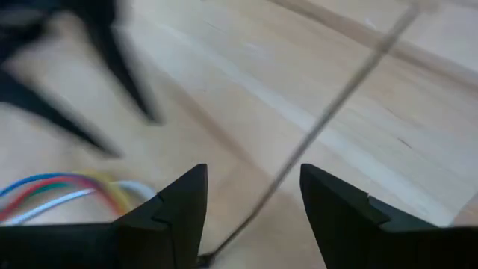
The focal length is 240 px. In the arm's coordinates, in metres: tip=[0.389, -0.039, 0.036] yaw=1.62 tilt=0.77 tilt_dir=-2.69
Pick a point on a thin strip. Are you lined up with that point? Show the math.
Thin strip: pixel (328, 119)
Spot straight below the gripper: (282, 188)
Offset right in the image ≈ 0.032 m
Offset up in the image ≈ 0.042 m
Image right, in the arm's axes = (cos(yaw), sin(yaw)) = (cos(1.62), sin(1.62)) = (-0.049, 0.999)
Image up, in the arm's axes = (-sin(yaw), cos(yaw)) = (-0.999, -0.049)
Move = offset right × image right + offset up × image up = 0.032 × (-0.049, 0.999) + 0.042 × (-0.999, -0.049) = (-0.044, 0.030) m
New position = tip + move = (0.389, -0.039) + (-0.044, 0.030) = (0.345, -0.009) m
Length of the move = √((-0.044)² + 0.030²) = 0.053 m
Lined up (within 0.02 m)? 0.053 ≥ 0.02, so no
